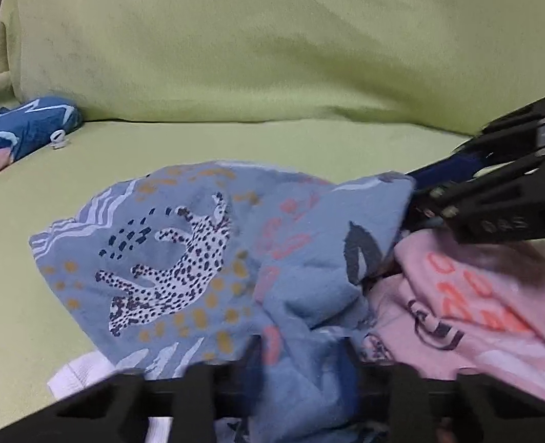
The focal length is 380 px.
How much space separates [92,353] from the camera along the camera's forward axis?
19.7cm

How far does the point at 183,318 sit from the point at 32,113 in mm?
591

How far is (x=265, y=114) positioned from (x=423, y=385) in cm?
51.8

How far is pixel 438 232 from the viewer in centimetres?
19.4

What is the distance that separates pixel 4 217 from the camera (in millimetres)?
369

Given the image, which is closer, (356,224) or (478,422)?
(478,422)

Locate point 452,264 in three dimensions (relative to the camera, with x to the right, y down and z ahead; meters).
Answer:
(0.090, 0.020, 0.175)

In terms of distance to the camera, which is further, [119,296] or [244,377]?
[119,296]

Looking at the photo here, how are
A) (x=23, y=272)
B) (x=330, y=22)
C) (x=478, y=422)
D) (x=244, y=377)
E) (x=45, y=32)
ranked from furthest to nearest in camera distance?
1. (x=45, y=32)
2. (x=330, y=22)
3. (x=23, y=272)
4. (x=244, y=377)
5. (x=478, y=422)

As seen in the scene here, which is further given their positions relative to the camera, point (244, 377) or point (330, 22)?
point (330, 22)

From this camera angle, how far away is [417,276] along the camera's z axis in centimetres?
17.5

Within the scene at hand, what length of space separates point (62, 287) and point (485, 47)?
0.528m

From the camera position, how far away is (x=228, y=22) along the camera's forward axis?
0.514 m

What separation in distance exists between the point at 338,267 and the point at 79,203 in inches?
12.62

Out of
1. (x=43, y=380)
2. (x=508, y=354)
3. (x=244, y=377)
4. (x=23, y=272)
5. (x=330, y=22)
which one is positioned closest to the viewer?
(x=244, y=377)

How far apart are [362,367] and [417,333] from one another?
7.1 cm

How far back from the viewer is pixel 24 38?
2.136ft

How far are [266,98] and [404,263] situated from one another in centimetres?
42.9

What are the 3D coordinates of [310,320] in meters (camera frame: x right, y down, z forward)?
(0.016, 0.041, 0.157)

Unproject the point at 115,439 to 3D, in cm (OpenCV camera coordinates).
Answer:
(-3.1, 4.1, 6.0)

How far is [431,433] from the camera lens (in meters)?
0.063

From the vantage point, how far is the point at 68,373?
18.1 centimetres

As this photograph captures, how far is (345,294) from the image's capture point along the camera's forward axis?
0.160 meters
